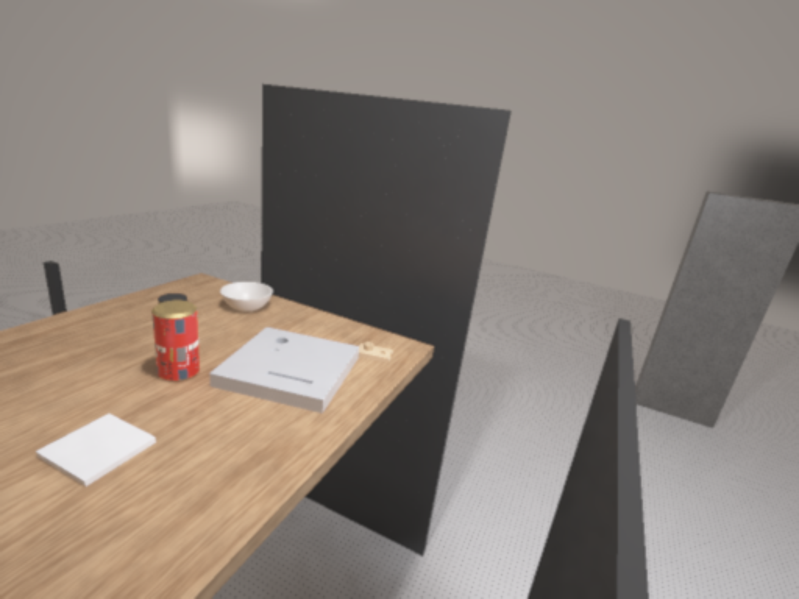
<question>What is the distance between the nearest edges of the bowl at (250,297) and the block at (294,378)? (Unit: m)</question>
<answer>approx. 0.112 meters</answer>
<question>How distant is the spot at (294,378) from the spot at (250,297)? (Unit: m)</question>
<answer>approx. 0.399 meters</answer>
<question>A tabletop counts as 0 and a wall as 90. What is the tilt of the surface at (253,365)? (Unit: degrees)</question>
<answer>approx. 0°</answer>
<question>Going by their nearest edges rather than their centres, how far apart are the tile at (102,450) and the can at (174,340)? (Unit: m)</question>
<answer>approx. 0.107 meters</answer>
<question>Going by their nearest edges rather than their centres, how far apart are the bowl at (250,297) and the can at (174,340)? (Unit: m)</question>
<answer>approx. 0.211 meters</answer>
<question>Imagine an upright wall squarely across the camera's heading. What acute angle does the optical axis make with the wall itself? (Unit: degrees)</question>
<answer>approx. 69°</answer>
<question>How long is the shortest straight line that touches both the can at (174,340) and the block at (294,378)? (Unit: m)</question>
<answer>approx. 0.038 meters</answer>
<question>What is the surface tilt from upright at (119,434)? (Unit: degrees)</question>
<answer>approx. 90°</answer>
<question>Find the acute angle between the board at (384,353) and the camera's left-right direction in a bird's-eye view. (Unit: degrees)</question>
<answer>approx. 11°</answer>
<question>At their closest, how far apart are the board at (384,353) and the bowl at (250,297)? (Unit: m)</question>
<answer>approx. 0.256 meters</answer>
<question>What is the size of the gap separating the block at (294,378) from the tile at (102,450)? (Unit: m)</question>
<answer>approx. 0.136 meters</answer>
